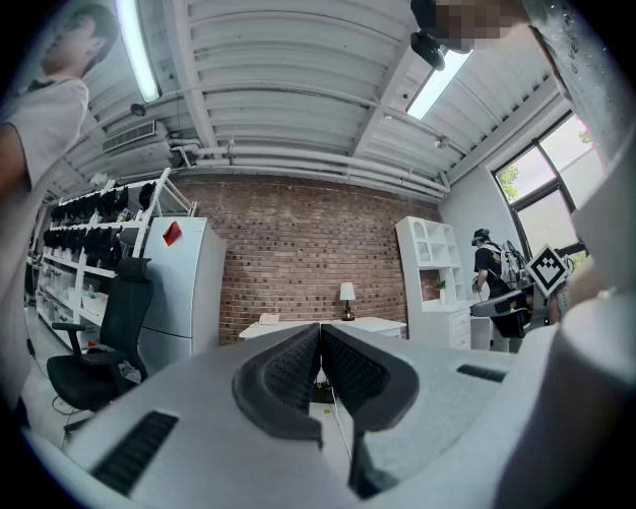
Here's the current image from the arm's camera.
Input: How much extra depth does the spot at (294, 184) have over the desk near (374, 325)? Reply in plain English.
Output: Roughly 0.73 meters.
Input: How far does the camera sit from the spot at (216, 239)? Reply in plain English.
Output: 1.18 meters, roughly.
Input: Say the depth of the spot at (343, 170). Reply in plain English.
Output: Around 1.77 meters.
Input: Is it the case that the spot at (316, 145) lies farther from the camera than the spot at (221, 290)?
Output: Yes.
